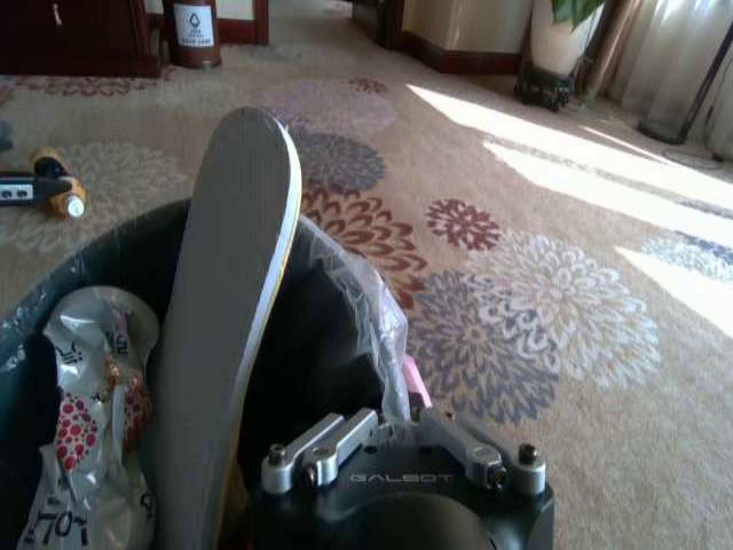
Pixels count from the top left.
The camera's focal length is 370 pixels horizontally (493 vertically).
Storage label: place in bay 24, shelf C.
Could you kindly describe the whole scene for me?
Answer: A dark bin lined with a plastic bag stands on a beige carpet with a large floral pattern, and a black and silver gripper is at the bottom of the view. Inside the bin are a crumpled printed wrapper and a long grey piece with a rounded end. Sunlight falls across the carpet on the right, and a potted plant and dark wooden furniture are in the background.
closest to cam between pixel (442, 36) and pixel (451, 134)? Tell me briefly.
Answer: Pixel (451, 134).
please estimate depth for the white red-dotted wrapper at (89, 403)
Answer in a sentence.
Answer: It's roughly 7.9in from the lens.
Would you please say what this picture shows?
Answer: It shows a robot gripper beside a dark, bag-lined bin holding a crumpled wrapper and a long grey object, on a flower-patterned carpet.
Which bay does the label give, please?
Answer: Bay 24.
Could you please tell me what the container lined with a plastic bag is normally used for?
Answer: It is normally used for holding rubbish until it is thrown away.
